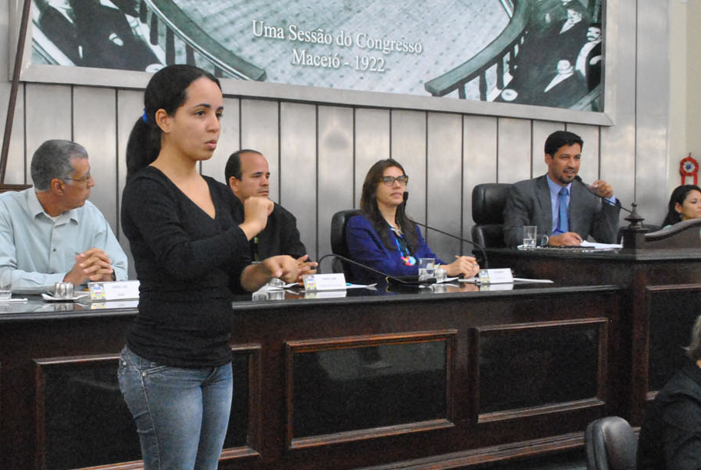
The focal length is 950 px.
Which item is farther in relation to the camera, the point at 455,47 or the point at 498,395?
the point at 455,47

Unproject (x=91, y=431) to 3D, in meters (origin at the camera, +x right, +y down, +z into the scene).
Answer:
(-0.65, 0.49, 2.31)

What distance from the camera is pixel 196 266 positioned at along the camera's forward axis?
64.6 inches

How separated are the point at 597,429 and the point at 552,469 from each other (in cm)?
105

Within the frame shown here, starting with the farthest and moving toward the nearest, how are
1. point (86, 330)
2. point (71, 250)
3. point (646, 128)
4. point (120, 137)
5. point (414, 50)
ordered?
point (646, 128)
point (414, 50)
point (120, 137)
point (71, 250)
point (86, 330)

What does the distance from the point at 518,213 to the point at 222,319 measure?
9.52 feet

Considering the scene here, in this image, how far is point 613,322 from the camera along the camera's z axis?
3598 millimetres

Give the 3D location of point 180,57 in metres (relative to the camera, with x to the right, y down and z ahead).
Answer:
(-0.78, -0.81, 4.35)

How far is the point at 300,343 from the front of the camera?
8.84 ft

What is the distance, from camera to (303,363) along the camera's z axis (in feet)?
8.92

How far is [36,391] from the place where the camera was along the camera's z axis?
2.22m

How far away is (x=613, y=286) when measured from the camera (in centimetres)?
360

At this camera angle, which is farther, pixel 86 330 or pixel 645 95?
pixel 645 95

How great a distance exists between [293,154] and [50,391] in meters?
2.66

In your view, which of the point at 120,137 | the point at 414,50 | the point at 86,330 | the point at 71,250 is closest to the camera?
the point at 86,330

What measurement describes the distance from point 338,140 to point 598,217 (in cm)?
131

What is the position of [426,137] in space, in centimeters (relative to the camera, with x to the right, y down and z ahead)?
(40, -52, 526)

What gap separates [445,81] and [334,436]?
2.95 meters

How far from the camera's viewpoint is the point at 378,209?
3778mm

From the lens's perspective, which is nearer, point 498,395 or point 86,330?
point 86,330

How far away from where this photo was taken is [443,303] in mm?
3073

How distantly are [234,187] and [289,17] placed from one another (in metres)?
1.31

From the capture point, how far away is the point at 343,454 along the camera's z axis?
281cm
